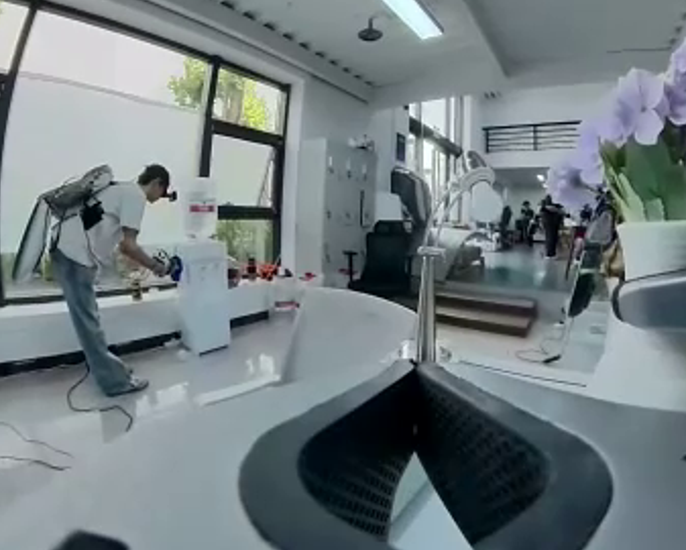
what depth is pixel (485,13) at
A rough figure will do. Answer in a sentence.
I'd say 1.8 metres.

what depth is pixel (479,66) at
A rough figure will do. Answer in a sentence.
I'd say 2.8 metres.

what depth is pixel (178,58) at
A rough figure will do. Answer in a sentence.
I'd say 2.3 metres.

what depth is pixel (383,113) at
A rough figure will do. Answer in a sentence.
I'd say 4.2 metres.

